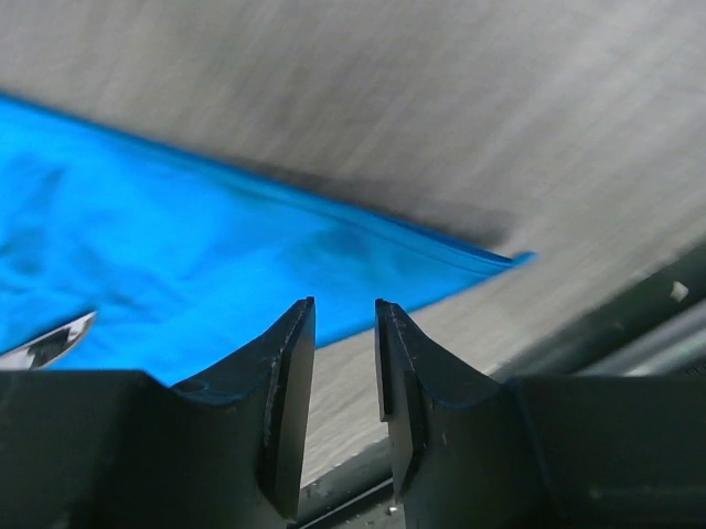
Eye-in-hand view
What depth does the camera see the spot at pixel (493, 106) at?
14.9 cm.
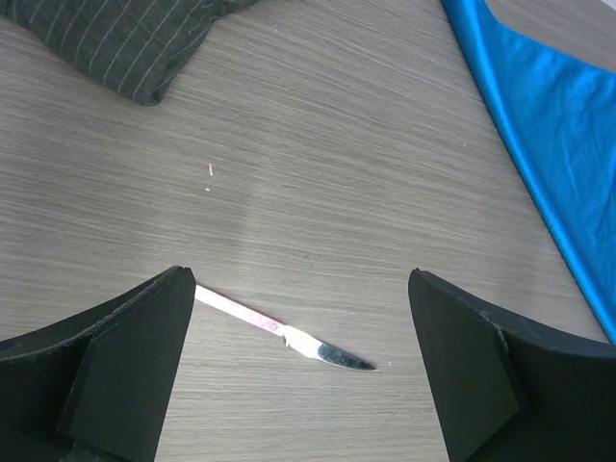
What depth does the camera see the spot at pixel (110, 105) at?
30.2 cm.
